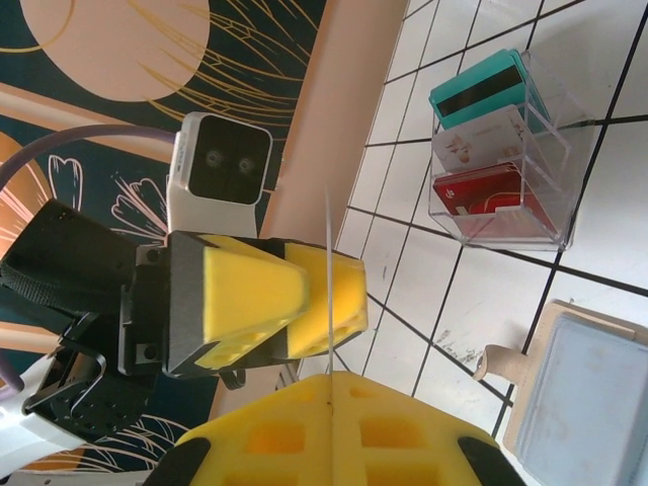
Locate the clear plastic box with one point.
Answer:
(551, 153)

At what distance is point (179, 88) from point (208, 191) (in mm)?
496

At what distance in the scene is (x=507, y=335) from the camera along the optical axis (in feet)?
0.960

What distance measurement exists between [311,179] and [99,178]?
0.331m

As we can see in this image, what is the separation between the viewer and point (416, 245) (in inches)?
17.06

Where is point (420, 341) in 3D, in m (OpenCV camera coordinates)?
(0.094, 0.091, 0.387)

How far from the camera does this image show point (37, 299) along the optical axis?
0.719 feet

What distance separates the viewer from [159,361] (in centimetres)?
18.3

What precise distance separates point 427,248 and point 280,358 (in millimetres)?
266

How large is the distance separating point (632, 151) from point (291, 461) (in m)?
0.277

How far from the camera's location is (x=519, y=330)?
0.932ft

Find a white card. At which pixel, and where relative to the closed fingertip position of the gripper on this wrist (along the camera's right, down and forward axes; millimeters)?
[477, 141], offset (111, -112, 199)

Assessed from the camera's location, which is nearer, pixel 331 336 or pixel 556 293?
pixel 331 336

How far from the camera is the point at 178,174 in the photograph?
201 mm

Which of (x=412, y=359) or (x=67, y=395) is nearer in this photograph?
(x=67, y=395)

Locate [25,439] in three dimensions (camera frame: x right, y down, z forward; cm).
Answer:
(-20.7, 13.4, 27.6)

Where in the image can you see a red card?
(485, 197)

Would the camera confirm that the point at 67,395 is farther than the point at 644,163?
Yes

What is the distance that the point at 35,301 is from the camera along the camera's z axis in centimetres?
22.3

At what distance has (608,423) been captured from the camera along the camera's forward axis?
208mm
